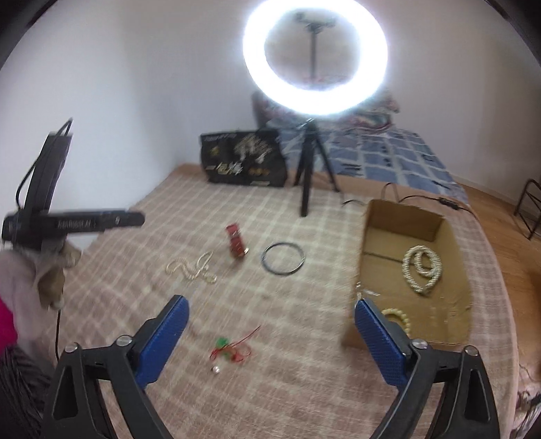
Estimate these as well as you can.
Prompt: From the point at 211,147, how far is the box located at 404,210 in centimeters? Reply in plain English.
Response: About 49.4 cm.

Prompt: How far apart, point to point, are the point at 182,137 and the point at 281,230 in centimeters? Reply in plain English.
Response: roughly 55.8 cm

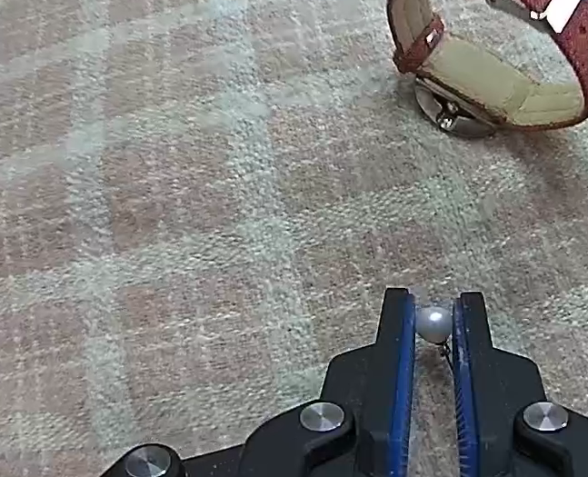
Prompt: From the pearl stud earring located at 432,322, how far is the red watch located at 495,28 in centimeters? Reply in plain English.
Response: About 9.6 cm.

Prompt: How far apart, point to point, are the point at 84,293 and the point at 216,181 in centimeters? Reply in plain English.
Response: roughly 4.7 cm

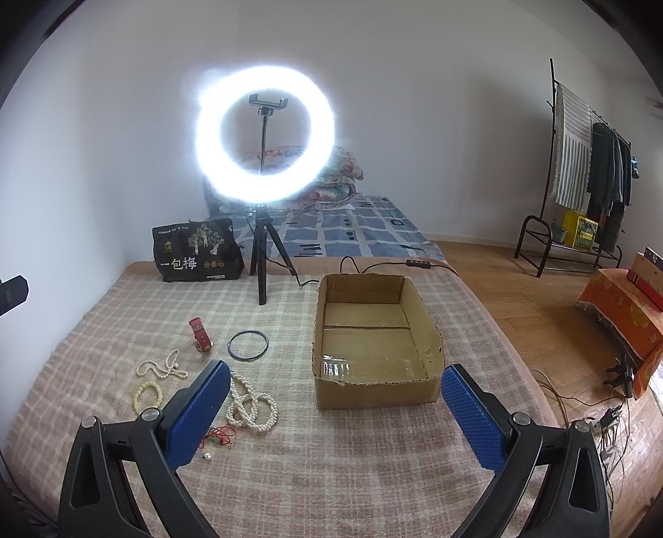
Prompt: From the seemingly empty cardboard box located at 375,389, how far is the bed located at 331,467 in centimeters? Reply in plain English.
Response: About 10.6 cm.

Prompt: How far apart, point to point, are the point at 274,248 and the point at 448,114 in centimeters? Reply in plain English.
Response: roughly 154.3 cm

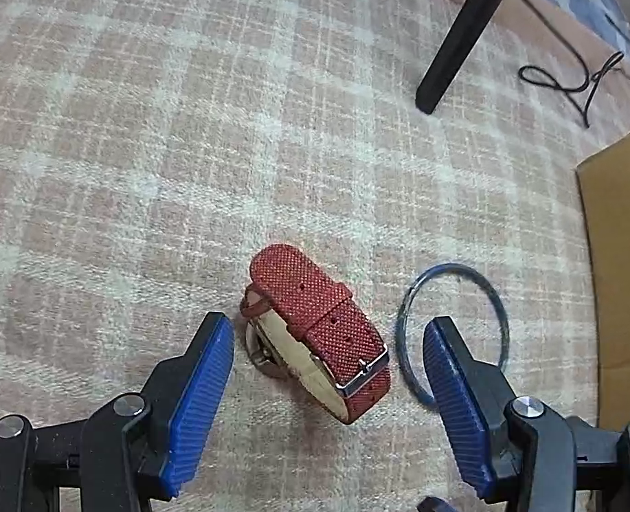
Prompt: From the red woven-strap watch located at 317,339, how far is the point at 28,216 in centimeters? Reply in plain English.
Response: About 11.8 cm.

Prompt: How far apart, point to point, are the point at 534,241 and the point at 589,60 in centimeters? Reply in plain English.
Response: roughly 26.9 cm

